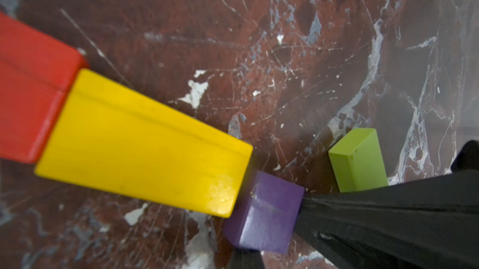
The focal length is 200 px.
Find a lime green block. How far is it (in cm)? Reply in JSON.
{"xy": [356, 162], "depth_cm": 11.6}
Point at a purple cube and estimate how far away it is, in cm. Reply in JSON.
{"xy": [264, 212], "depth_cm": 8.5}
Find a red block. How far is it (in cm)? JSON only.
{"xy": [8, 79], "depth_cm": 4.7}
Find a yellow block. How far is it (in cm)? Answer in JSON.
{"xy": [141, 150], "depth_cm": 6.2}
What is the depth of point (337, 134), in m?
0.129
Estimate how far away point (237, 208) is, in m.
0.087
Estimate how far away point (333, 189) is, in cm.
13.1
